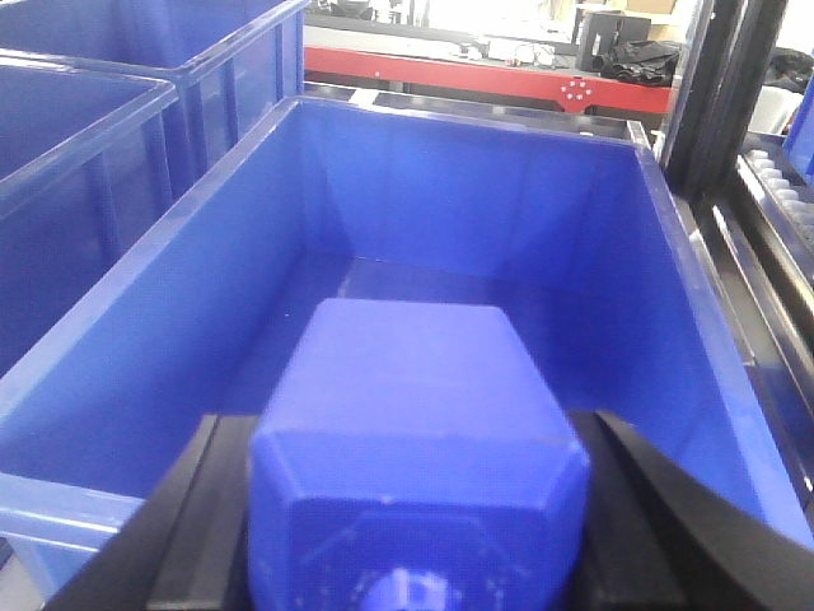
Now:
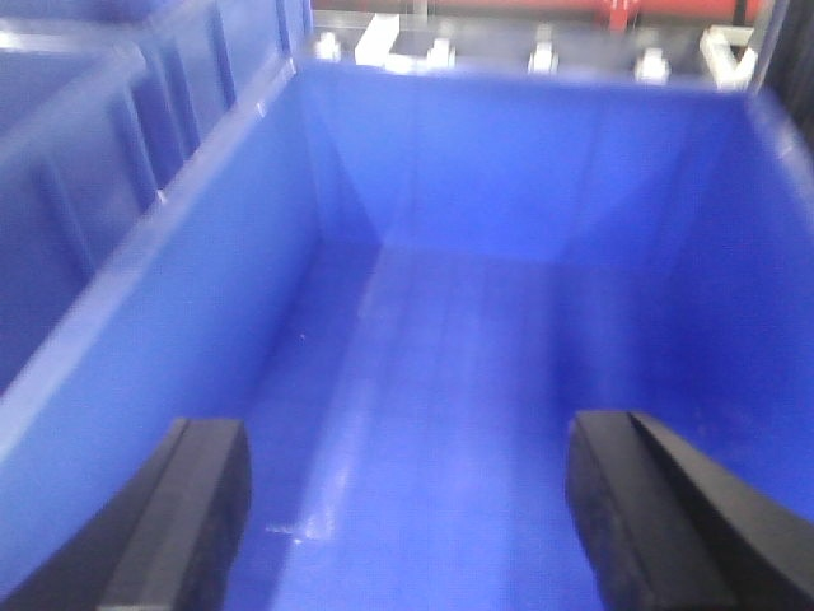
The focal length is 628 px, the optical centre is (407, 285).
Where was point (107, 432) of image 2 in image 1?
[154, 333]
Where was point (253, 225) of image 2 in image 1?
[257, 219]
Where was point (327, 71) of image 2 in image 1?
[322, 107]
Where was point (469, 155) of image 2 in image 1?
[429, 185]
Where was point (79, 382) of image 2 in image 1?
[142, 289]
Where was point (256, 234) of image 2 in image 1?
[259, 227]
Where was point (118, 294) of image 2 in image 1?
[170, 238]
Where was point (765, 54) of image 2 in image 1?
[673, 132]
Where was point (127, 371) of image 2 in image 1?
[170, 294]
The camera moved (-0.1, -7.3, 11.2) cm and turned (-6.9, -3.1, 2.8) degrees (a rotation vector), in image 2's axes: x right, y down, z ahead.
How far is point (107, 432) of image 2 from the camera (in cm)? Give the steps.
Same point in image 1: (154, 333)
Lens distortion: small
With the camera's turn undone = (154, 333) rotated by (6.9, 3.1, -2.8) degrees = (194, 268)
Shift in y = 268 − 432 = -164 px
Pixels from centre = 268 − 285 = -17 px
Depth = (focal length × move down − pixels from centre × move ahead) / shift = (628 × (-7.3) − (-17) × 11.2) / (-164) = (-4584.4 − (-190.4)) / (-164) = -4394 / (-164) = 26.8 cm
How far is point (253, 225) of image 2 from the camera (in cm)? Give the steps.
Same point in image 1: (257, 219)
Lens distortion: small
With the camera's turn undone = (257, 219) rotated by (6.9, 3.1, -2.8) degrees = (285, 149)
Shift in y = 149 − 225 = -76 px
Pixels from centre = 149 − 285 = -136 px
Depth = (focal length × move down − pixels from centre × move ahead) / shift = (628 × (-7.3) − (-136) × 11.2) / (-76) = (-4584.4 − (-1523.2)) / (-76) = -3061.2 / (-76) = 40.3 cm
